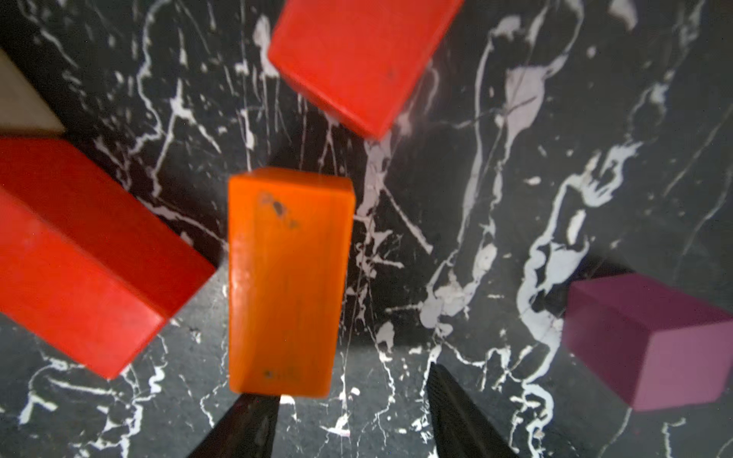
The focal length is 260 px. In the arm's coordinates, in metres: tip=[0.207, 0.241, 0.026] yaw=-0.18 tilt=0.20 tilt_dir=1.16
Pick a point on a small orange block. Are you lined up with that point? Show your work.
Small orange block: at (291, 210)
Going straight down, the gripper lands at: (367, 349)
Gap right in the picture ≈ -0.021 m
Gap up in the picture ≈ 0.062 m
Picture right, in the arm's axes = (cos(yaw), sin(yaw)) = (cos(-0.18), sin(-0.18)) = (0.984, -0.179)
Picture up, in the arm's axes = (-sin(yaw), cos(yaw)) = (0.179, 0.984)
Move = gap right × picture right + gap up × picture up = -0.021 × (0.984, -0.179) + 0.062 × (0.179, 0.984) = (-0.010, 0.065) m
Target = tip + move = (0.207, 0.241) + (-0.010, 0.065) = (0.197, 0.306) m
Length of the move = √((-0.010)² + 0.065²) = 0.066 m
Lined up (within 0.02 m)? 0.066 ≥ 0.02, so no
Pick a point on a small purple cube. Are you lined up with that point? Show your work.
Small purple cube: at (647, 336)
Going straight down, the gripper lands at: (367, 349)
Gap right in the picture ≈ 0.083 m
Gap up in the picture ≈ 0.025 m
Picture right, in the arm's axes = (cos(yaw), sin(yaw)) = (cos(-0.18), sin(-0.18)) = (0.984, -0.179)
Picture up, in the arm's axes = (-sin(yaw), cos(yaw)) = (0.179, 0.984)
Move = gap right × picture right + gap up × picture up = 0.083 × (0.984, -0.179) + 0.025 × (0.179, 0.984) = (0.086, 0.010) m
Target = tip + move = (0.207, 0.241) + (0.086, 0.010) = (0.293, 0.251) m
Length of the move = √(0.086² + 0.010²) = 0.087 m
Lined up (within 0.02 m)? 0.087 ≥ 0.02, so no
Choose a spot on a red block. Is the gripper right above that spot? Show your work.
Red block: at (100, 272)
Going straight down, the gripper lands at: (367, 349)
Gap right in the picture ≈ -0.071 m
Gap up in the picture ≈ 0.047 m
Picture right, in the arm's axes = (cos(yaw), sin(yaw)) = (cos(-0.18), sin(-0.18)) = (0.984, -0.179)
Picture up, in the arm's axes = (-sin(yaw), cos(yaw)) = (0.179, 0.984)
Move = gap right × picture right + gap up × picture up = -0.071 × (0.984, -0.179) + 0.047 × (0.179, 0.984) = (-0.061, 0.059) m
Target = tip + move = (0.207, 0.241) + (-0.061, 0.059) = (0.146, 0.300) m
Length of the move = √((-0.061)² + 0.059²) = 0.085 m
Lined up (within 0.02 m)? 0.085 ≥ 0.02, so no
